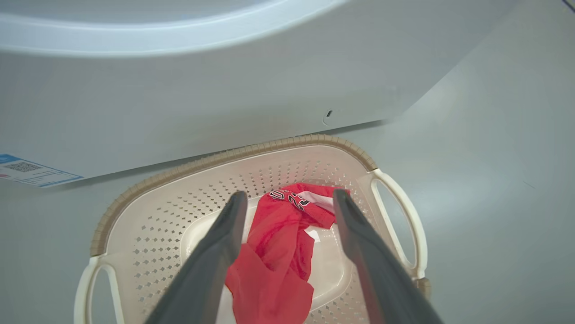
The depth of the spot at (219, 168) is 0.23m.
